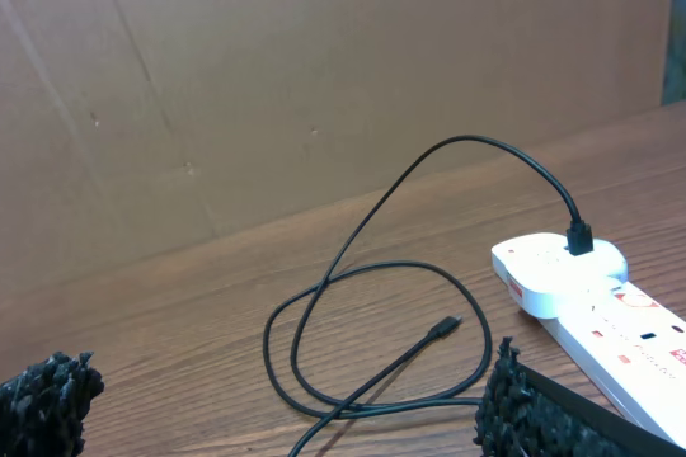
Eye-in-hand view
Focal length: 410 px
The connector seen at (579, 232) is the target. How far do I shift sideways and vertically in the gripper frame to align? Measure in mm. It's 194 millimeters right and 47 millimeters down in the gripper's frame.
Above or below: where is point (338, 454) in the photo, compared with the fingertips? In the photo, point (338, 454) is below the fingertips.
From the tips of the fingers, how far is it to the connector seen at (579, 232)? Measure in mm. It's 268 millimeters.
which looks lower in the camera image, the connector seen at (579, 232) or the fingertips In the camera image, the fingertips appear lower than the connector seen at (579, 232).
